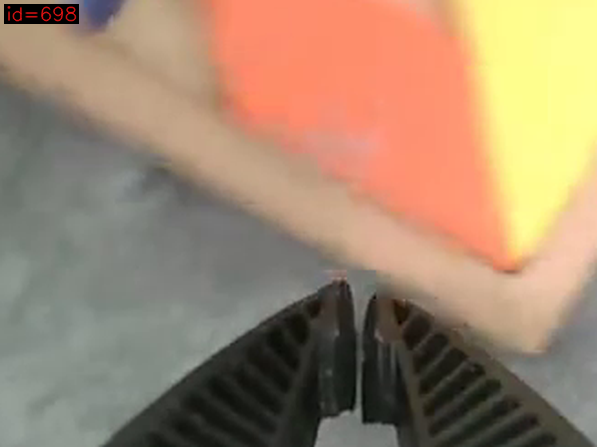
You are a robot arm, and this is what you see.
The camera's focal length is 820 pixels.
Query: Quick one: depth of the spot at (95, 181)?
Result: 13.4 cm
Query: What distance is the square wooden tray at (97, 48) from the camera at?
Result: 12.5 cm
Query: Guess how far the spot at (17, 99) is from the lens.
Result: 13.2 cm
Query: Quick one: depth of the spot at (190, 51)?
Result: 12.6 cm
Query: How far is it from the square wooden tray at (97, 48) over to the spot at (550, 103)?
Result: 6.7 cm
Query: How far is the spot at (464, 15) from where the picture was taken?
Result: 11.8 cm
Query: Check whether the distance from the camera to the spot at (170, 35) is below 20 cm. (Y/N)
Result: Y
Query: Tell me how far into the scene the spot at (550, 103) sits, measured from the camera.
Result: 12.0 cm
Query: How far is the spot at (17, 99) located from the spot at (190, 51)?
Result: 2.8 cm
